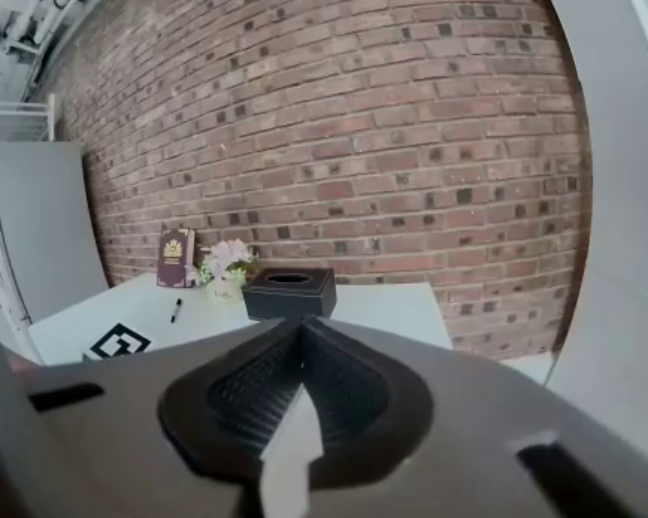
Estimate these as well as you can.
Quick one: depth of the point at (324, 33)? About 0.442m.
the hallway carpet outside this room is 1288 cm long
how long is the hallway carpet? the hallway carpet is 1288 cm long.
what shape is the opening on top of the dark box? an oval
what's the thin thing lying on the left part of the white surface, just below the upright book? a pen or marker
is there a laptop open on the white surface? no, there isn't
